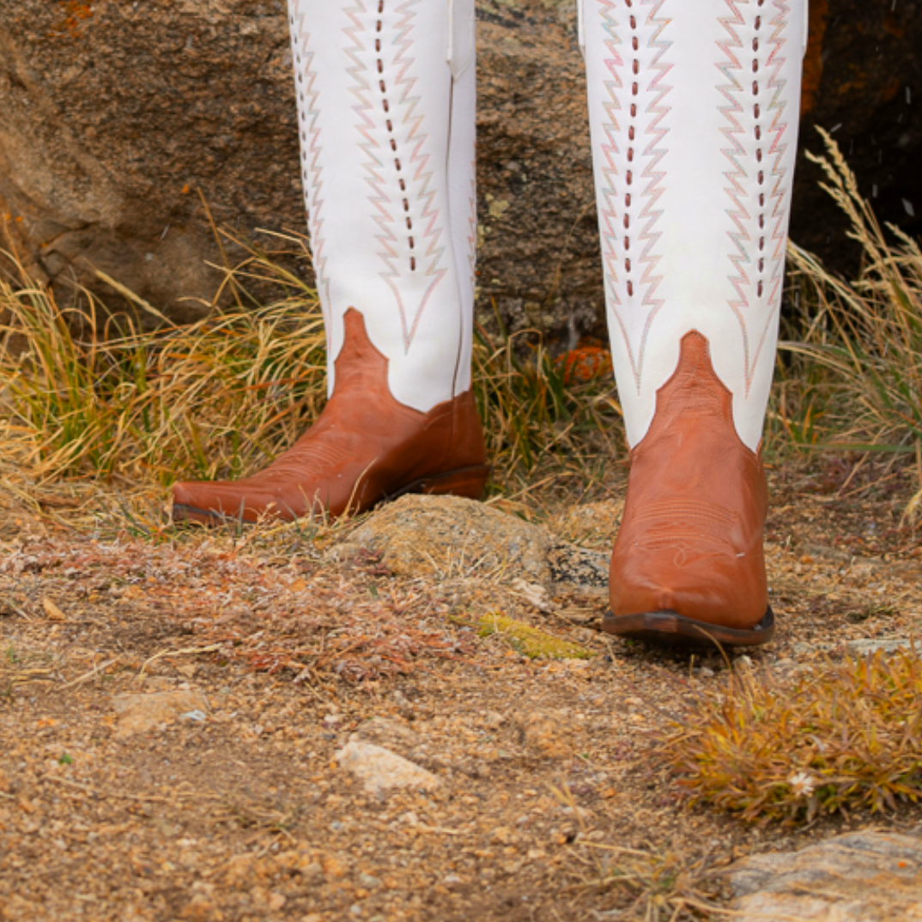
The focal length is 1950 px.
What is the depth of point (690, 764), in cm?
83.8
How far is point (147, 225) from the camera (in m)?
1.490
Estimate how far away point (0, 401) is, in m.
1.424
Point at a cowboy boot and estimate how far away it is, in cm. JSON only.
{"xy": [693, 228], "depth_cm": 101.9}
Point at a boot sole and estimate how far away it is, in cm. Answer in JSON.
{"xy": [425, 485], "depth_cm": 122.1}
